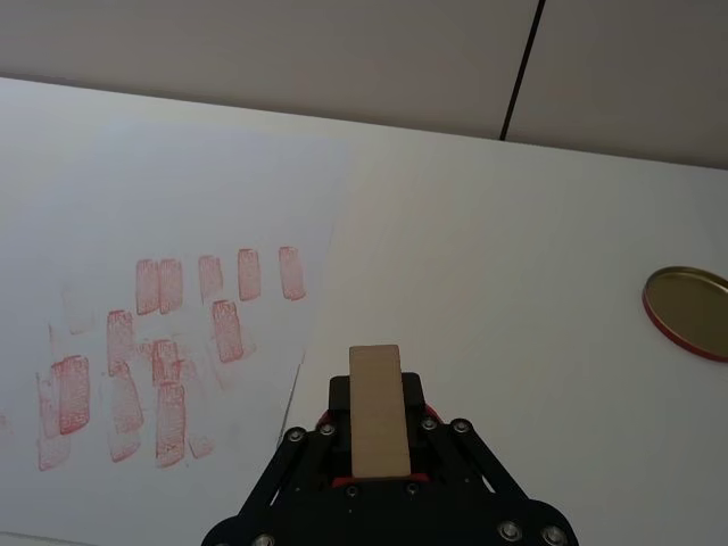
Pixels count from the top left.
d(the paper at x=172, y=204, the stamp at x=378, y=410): 9 inches
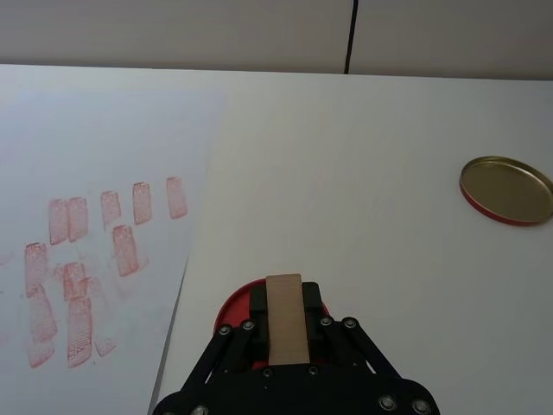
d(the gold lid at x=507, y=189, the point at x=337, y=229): 6 inches
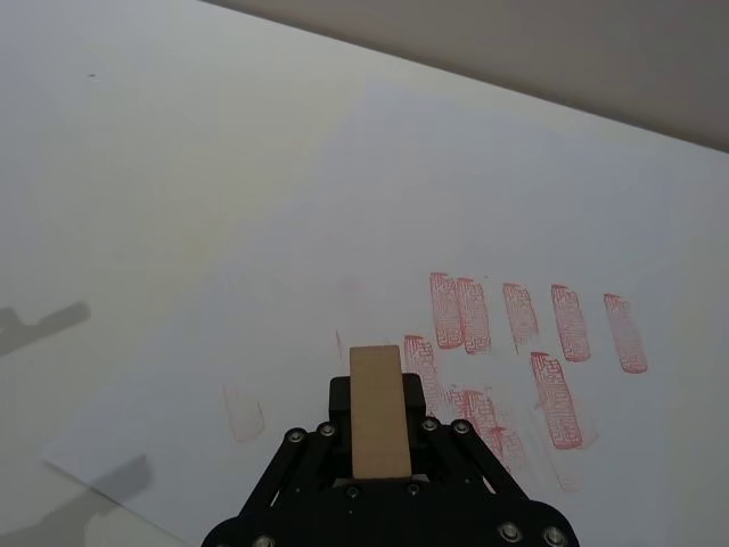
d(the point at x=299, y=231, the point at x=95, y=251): 4 inches
